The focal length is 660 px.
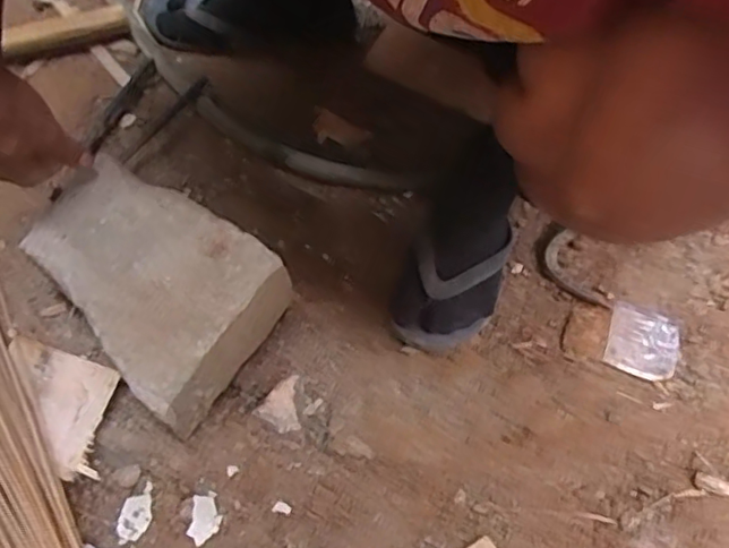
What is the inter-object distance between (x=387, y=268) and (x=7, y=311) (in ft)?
1.251

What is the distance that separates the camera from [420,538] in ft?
1.903

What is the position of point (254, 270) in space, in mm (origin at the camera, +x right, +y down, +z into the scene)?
(-95, -3, 564)

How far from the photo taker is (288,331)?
660 mm

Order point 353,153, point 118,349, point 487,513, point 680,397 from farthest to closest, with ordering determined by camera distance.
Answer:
1. point 353,153
2. point 680,397
3. point 487,513
4. point 118,349

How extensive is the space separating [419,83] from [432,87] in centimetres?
1.9

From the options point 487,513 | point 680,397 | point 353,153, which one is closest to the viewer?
point 487,513

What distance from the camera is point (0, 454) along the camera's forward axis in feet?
1.831

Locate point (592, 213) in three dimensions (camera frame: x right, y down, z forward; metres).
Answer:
(0.114, -0.030, 0.330)

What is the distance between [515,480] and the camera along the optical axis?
60.4cm

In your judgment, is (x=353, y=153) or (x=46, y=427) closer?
(x=46, y=427)

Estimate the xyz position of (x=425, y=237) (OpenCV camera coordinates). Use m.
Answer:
(0.060, -0.037, 0.656)

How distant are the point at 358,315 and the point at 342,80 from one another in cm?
36.6

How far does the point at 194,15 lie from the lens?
805 mm

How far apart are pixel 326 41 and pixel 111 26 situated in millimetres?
269

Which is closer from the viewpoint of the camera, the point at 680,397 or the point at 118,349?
the point at 118,349

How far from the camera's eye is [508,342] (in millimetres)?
681

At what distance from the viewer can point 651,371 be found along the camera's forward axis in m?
0.681

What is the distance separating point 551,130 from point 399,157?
0.436 meters

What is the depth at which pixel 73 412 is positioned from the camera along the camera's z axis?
1.985 ft

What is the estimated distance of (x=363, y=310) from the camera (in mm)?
680

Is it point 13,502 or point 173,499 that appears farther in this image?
point 173,499

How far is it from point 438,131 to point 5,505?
572 millimetres
